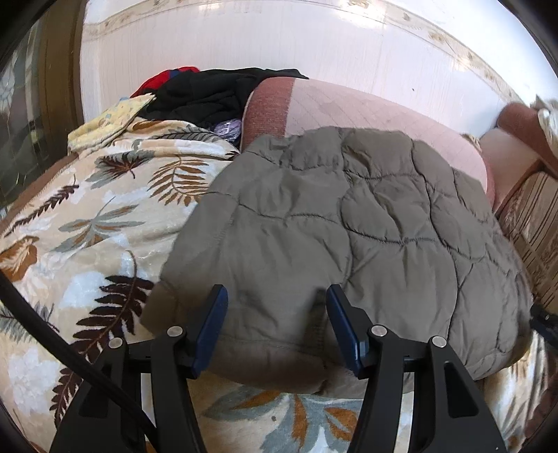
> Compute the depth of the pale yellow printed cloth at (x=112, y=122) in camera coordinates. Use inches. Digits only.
16.5
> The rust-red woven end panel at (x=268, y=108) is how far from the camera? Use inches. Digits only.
16.6
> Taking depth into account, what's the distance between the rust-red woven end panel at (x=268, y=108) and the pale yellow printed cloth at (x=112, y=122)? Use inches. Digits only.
18.2
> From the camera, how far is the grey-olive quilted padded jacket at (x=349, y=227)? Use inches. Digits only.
6.4
